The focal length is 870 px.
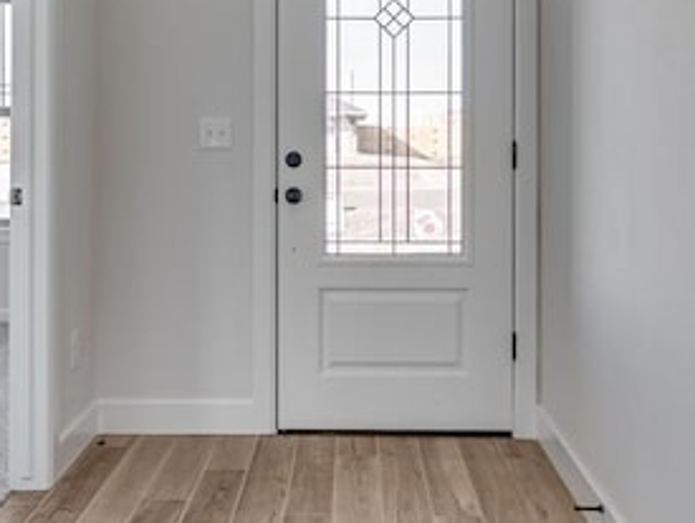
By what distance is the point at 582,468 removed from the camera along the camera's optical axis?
2.80m

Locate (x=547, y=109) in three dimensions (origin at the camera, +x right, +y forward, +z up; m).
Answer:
(0.73, 3.16, 0.56)

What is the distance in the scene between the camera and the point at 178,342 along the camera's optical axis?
11.1ft

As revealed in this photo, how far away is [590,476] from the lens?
8.95 feet

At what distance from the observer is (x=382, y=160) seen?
3.29 m

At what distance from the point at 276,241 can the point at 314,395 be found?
602mm

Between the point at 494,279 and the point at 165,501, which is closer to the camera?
the point at 165,501

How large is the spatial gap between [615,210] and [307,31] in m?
1.39

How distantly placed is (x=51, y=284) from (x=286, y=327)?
3.01 ft

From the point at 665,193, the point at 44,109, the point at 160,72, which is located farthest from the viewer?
the point at 160,72

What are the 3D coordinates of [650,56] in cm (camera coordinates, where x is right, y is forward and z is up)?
(74, 209, 50)

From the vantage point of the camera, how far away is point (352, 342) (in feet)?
11.1

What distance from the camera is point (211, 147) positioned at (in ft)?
10.8

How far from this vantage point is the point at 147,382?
3397 mm

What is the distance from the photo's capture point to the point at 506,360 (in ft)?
11.1

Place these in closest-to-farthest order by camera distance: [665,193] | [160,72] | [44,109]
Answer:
[665,193], [44,109], [160,72]

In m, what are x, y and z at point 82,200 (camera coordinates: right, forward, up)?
(-0.95, 3.12, 0.22)

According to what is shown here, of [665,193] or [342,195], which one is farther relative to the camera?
[342,195]

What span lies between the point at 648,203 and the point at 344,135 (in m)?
1.39

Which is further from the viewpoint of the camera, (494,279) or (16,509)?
(494,279)

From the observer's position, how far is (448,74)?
324 centimetres

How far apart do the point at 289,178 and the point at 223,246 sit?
0.36m

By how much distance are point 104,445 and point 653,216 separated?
2.15 m
